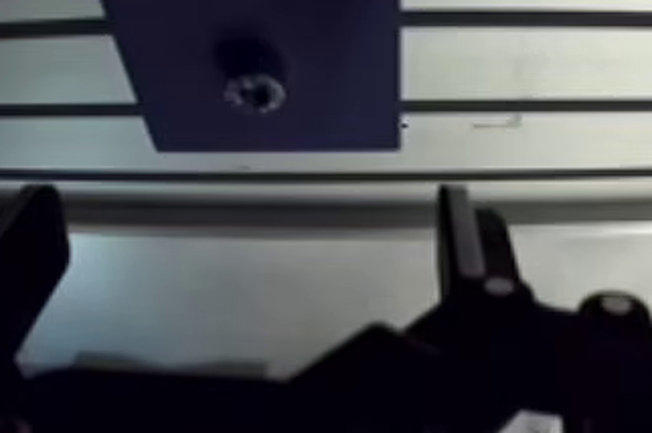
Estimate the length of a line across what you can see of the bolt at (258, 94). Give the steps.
True size ~ 1.6 cm
Edge pixels: (223, 94), (286, 94)
Apparent size = 286 - 223 = 63 px
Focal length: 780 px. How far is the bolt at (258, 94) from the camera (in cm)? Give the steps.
Distance = focal length * true size / apparent size = 780 * 1.6 / 63 = 19.8 cm
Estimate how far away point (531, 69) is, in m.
0.304
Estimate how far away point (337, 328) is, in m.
0.461
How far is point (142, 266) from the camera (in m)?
0.404
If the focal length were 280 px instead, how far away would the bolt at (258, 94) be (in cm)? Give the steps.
Distance = focal length * true size / apparent size = 280 * 1.6 / 63 = 7.1 cm
